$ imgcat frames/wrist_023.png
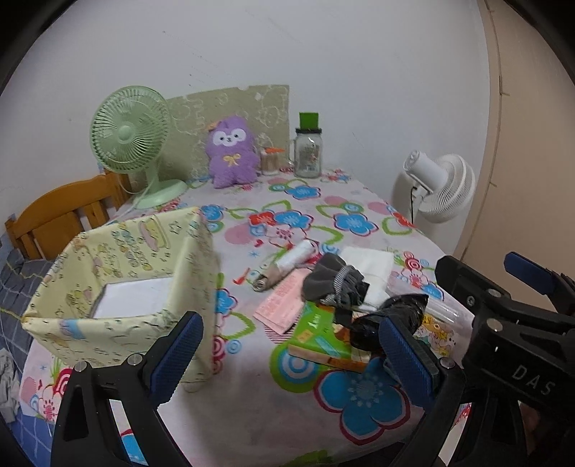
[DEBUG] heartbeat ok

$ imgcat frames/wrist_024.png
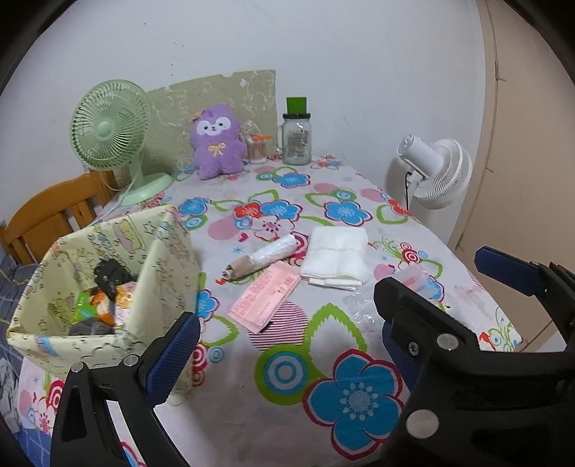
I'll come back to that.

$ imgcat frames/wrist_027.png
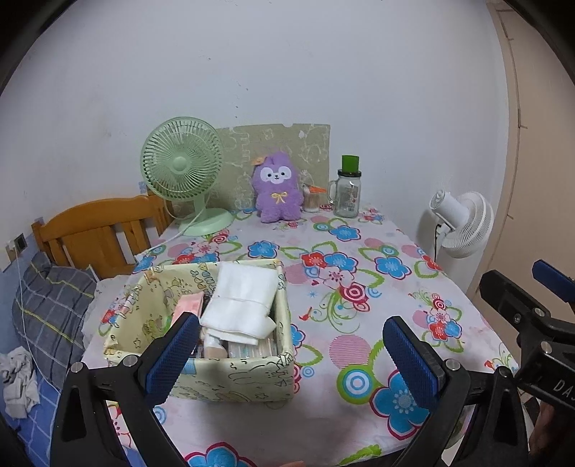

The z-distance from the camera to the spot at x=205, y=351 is 21.7 centimetres.
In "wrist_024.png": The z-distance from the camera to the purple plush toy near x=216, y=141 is 49.3 centimetres.
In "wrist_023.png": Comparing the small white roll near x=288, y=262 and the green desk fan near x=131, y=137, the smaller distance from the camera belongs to the small white roll.
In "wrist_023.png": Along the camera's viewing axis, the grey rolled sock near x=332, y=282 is 21.4 centimetres out.
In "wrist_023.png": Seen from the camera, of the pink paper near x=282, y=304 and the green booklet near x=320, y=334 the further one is the pink paper.
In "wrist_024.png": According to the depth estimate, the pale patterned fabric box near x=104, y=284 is 17.9 centimetres from the camera.
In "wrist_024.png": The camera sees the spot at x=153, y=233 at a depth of 20.6 centimetres.
